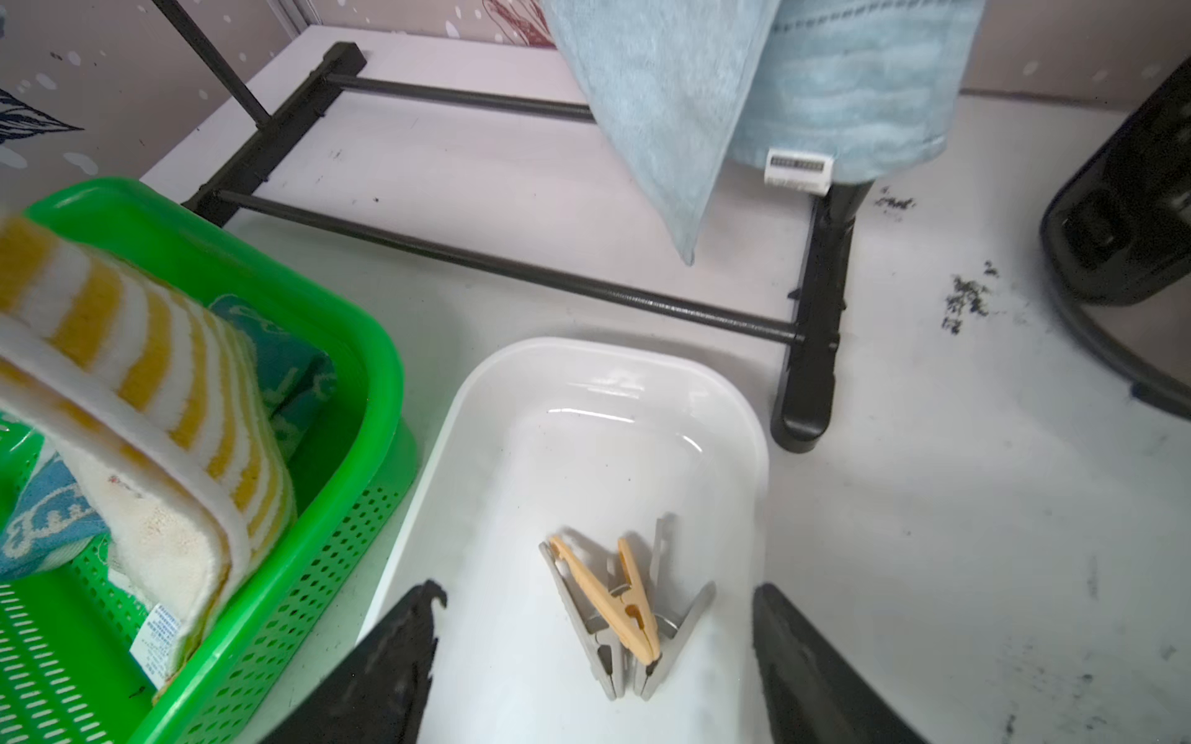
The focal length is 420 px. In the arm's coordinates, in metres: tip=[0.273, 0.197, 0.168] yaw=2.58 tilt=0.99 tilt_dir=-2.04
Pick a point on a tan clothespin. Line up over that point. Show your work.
Tan clothespin: at (626, 611)
Going straight down, the gripper lands at: (632, 616)
Error right in the image ≈ -0.003 m
Error up in the image ≈ 0.003 m
Image right, in the arm's axes = (cos(yaw), sin(yaw)) = (cos(2.58), sin(2.58)) = (-0.846, 0.533)
Image up, in the arm's axes = (-sin(yaw), cos(yaw)) = (-0.533, -0.846)
Move = error right × image right + error up × image up = -0.003 × (-0.846, 0.533) + 0.003 × (-0.533, -0.846) = (0.001, -0.004) m
Target = tip + move = (0.273, 0.197) + (0.001, -0.004) = (0.274, 0.193) m
Distance to move = √(0.001² + (-0.004)²) = 0.004 m
Lined up before moving (within 0.02 m)? 0.004 < 0.02, so yes
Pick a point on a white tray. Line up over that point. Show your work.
White tray: at (593, 438)
Going straight down, the gripper lands at: (632, 616)
Error right in the image ≈ -0.022 m
Error up in the image ≈ 0.096 m
Image right, in the arm's axes = (cos(yaw), sin(yaw)) = (cos(2.58), sin(2.58)) = (-0.846, 0.533)
Image up, in the arm's axes = (-sin(yaw), cos(yaw)) = (-0.533, -0.846)
Move = error right × image right + error up × image up = -0.022 × (-0.846, 0.533) + 0.096 × (-0.533, -0.846) = (-0.033, -0.093) m
Target = tip + move = (0.273, 0.197) + (-0.033, -0.093) = (0.240, 0.104) m
Distance to move = √((-0.033)² + (-0.093)²) = 0.099 m
Lined up before moving (within 0.02 m)? 0.099 ≥ 0.02, so no
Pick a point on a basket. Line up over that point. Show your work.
Basket: at (361, 442)
Going straight down, the gripper lands at: (632, 616)
Error right in the image ≈ -0.115 m
Error up in the image ≈ 0.062 m
Image right, in the arm's axes = (cos(yaw), sin(yaw)) = (cos(2.58), sin(2.58)) = (-0.846, 0.533)
Image up, in the arm's axes = (-sin(yaw), cos(yaw)) = (-0.533, -0.846)
Move = error right × image right + error up × image up = -0.115 × (-0.846, 0.533) + 0.062 × (-0.533, -0.846) = (0.064, -0.114) m
Target = tip + move = (0.273, 0.197) + (0.064, -0.114) = (0.337, 0.083) m
Distance to move = √(0.064² + (-0.114)²) = 0.131 m
Lined up before moving (within 0.02 m)? 0.131 ≥ 0.02, so no
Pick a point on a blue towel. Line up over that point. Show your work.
Blue towel: at (704, 79)
Going straight down, the gripper lands at: (632, 616)
Error right in the image ≈ 0.048 m
Error up in the image ≈ 0.190 m
Image right, in the arm's axes = (cos(yaw), sin(yaw)) = (cos(2.58), sin(2.58)) = (-0.846, 0.533)
Image up, in the arm's axes = (-sin(yaw), cos(yaw)) = (-0.533, -0.846)
Move = error right × image right + error up × image up = 0.048 × (-0.846, 0.533) + 0.190 × (-0.533, -0.846) = (-0.142, -0.135) m
Target = tip + move = (0.273, 0.197) + (-0.142, -0.135) = (0.131, 0.062) m
Distance to move = √((-0.142)² + (-0.135)²) = 0.196 m
Lined up before moving (within 0.02 m)? 0.196 ≥ 0.02, so no
